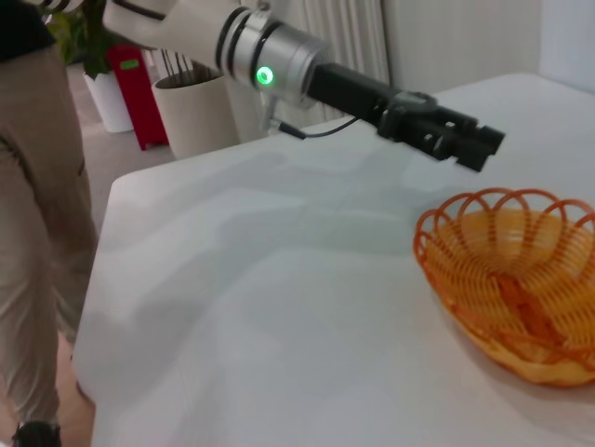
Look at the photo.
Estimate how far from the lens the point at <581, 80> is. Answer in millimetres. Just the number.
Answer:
702
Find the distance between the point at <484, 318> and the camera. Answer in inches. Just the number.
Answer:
14.4
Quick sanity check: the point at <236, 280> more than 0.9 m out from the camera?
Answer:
No
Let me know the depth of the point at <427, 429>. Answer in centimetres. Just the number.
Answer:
30.2
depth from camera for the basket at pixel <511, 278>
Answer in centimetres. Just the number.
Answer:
39.7
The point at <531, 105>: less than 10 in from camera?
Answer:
No
